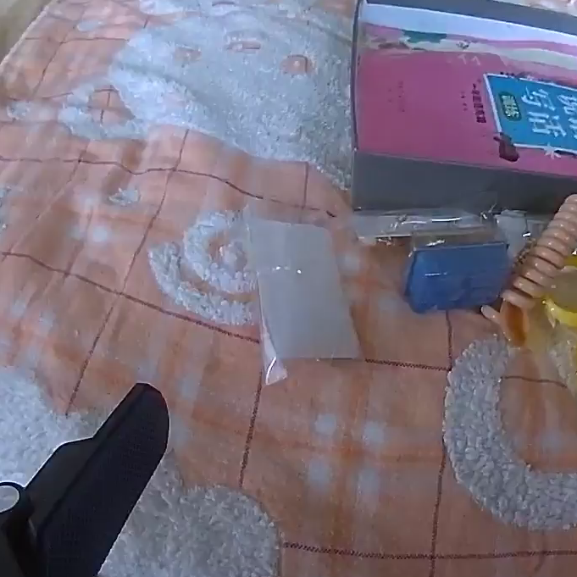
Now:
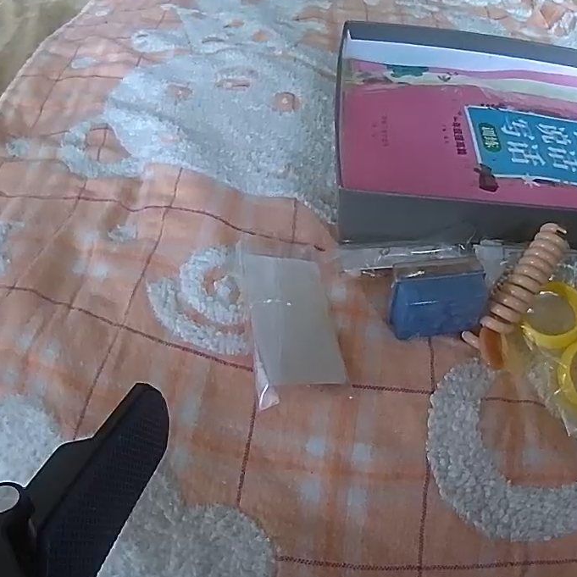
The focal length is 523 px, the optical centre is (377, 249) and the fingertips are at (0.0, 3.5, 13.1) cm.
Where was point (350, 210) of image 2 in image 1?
[365, 175]
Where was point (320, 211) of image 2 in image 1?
[333, 176]
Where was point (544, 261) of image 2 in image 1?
[569, 234]
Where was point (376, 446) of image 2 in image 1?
[389, 426]
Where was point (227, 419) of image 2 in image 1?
[231, 394]
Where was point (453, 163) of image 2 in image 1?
[472, 130]
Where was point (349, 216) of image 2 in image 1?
[364, 181]
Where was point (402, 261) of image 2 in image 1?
[421, 229]
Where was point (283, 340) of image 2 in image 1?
[292, 310]
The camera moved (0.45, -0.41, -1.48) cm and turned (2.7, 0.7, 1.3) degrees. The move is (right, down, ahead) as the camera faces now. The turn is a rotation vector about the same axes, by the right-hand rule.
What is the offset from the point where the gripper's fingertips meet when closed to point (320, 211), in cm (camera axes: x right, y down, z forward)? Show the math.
In image 1: (333, 176)
Lens distortion: small
Corrected for the turn = (333, 176) rotated by (-2.7, -0.7, -1.3) degrees = (325, 202)
Parallax in y = 202 − 211 = -9 px, too small to triangulate
Depth ≈ 31.6 cm
Right of the camera = (x − centre x) × depth / focal length = (320 − 377) × 31.6 / 523 = -3.4 cm
Down from the camera = (y − centre y) × depth / focal length = (211 − 249) × 31.6 / 523 = -2.3 cm
From the fingertips = (right, down, depth) − fingertips = (-3.4, -2.3, 31.6) − (0.0, 3.5, 13.1) = (-3.4, -5.8, 18.5) cm
Is that point where the fingertips would close? no
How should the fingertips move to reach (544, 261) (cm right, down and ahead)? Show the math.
In image 1: (569, 234)
Lens distortion: too large to triangulate
Depth ≈ 25.4 cm
Right of the camera ≈ 8.4 cm
Down from the camera ≈ 0.6 cm
From the fingertips = (right, down, depth) − fingertips = (8.4, 0.6, 25.4) − (0.0, 3.5, 13.1) = (8.4, -2.9, 12.3) cm
Is that point where the fingertips would close? no
